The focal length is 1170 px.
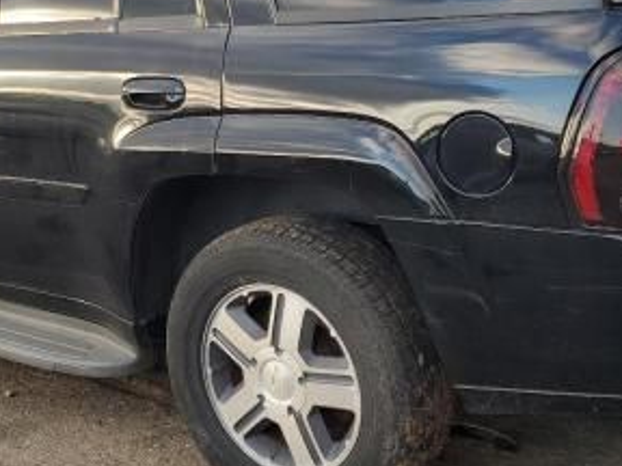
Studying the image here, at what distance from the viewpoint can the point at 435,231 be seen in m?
2.67

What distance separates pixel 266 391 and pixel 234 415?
0.13 meters

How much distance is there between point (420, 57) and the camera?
2661mm

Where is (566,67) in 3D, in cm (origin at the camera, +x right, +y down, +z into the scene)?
(55, -35, 249)

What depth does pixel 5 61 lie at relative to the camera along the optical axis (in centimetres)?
347

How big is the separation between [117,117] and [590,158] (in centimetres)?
134

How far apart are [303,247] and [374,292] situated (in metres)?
0.22

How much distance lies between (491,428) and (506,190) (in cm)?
120

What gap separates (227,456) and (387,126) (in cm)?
104

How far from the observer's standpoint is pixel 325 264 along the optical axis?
2843 millimetres

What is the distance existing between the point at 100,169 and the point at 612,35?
4.80 ft

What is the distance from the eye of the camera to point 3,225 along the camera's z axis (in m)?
3.57

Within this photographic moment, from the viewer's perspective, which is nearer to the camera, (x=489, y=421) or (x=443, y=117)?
(x=443, y=117)

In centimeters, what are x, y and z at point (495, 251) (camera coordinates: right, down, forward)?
(41, 4, 261)

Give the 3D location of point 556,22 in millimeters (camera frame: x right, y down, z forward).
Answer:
(532, -457, 2526)

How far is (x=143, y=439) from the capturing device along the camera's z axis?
11.9 feet

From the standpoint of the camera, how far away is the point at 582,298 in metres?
2.54

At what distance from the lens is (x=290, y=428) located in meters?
3.03

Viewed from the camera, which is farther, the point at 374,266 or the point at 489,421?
the point at 489,421

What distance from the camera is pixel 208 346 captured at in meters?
3.14

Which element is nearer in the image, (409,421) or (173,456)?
(409,421)
